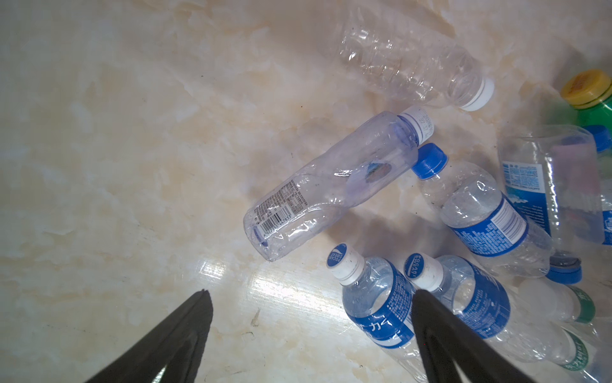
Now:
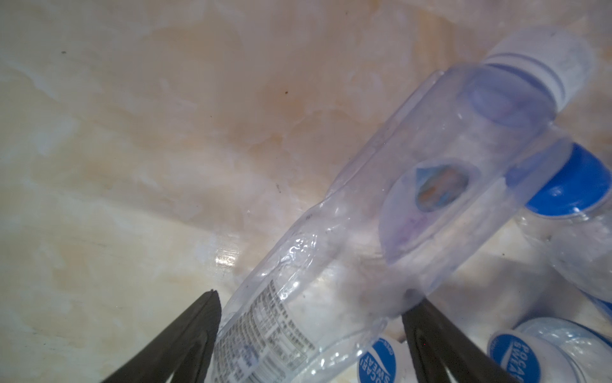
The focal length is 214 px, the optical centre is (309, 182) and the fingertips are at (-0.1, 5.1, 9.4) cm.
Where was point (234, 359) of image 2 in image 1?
[268, 208]
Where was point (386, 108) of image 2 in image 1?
[349, 120]
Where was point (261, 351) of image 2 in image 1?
[282, 204]
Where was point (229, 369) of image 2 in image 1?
[264, 212]
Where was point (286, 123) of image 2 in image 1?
[300, 121]
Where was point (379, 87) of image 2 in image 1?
[347, 110]
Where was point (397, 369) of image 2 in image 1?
[346, 253]
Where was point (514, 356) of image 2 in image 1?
[415, 262]
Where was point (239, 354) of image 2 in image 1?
[271, 206]
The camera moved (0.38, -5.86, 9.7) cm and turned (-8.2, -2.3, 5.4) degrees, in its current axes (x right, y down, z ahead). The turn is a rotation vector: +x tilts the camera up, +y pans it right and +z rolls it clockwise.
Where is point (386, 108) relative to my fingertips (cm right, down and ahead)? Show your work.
Same point in image 1: (349, 120)
Lens distortion: small
With the camera's turn undone = (349, 120) rotated by (8.2, 2.3, -5.4) degrees = (353, 80)
Disparity in x = 353 - 386 = -33 px
Pixels from centre = 353 - 309 = 44 px
Depth = (focal length * move right - pixels from centre * move ahead) / disparity = (214 * 0.38 - 44 * 9.7) / (-33) = (81.32 - 426.8) / (-33) = -345.48 / (-33) = 10.5 cm
Right of the camera: about 3.8 cm
Down from the camera: about -3.4 cm
Offset = (right, down, depth) - fingertips = (3.8, -3.4, 10.5) - (-0.1, 5.1, 9.4) = (3.9, -8.5, 1.1) cm
Is that point where the fingertips would close? no
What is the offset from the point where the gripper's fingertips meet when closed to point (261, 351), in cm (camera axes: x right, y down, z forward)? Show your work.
Same point in image 1: (282, 204)
Lens distortion: small
With the camera's turn undone = (282, 204) rotated by (8.2, 2.3, -5.4) degrees = (292, 175)
Disparity in y = 175 - 351 = -176 px
Pixels from centre = 175 - 182 = -7 px
Depth = (focal length * move down - pixels from centre * move ahead) / disparity = (214 * (-5.86) - (-7) * 9.7) / (-176) = (-1254.04 - (-67.9)) / (-176) = -1186.14 / (-176) = 6.7 cm
Right of the camera: about -1.5 cm
Down from the camera: about 4.9 cm
Offset = (right, down, depth) - fingertips = (-1.5, 4.9, 6.7) - (-0.1, 5.1, 9.4) = (-1.4, -0.2, -2.7) cm
Is that point where the fingertips would close? maybe
